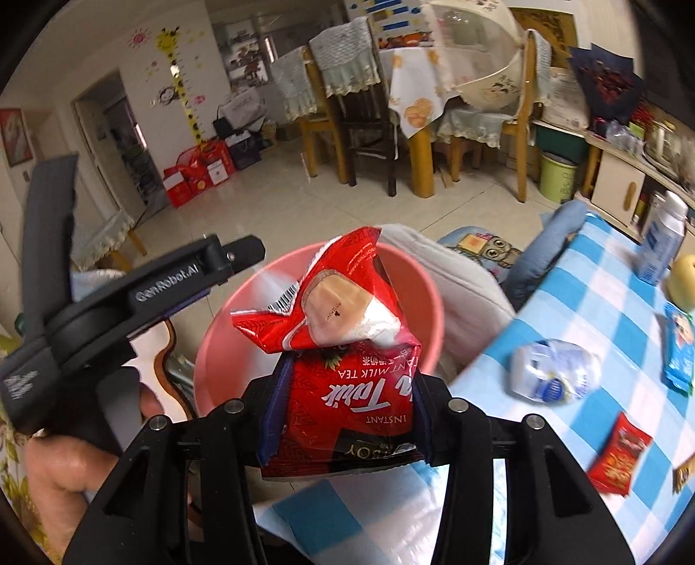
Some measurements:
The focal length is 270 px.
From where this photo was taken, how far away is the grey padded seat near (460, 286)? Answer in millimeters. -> Roughly 270mm
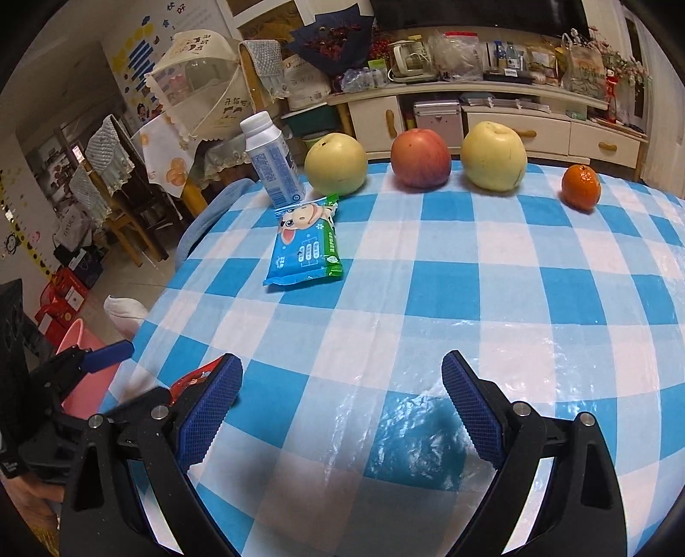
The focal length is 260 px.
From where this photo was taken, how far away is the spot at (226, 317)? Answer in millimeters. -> Roughly 238mm
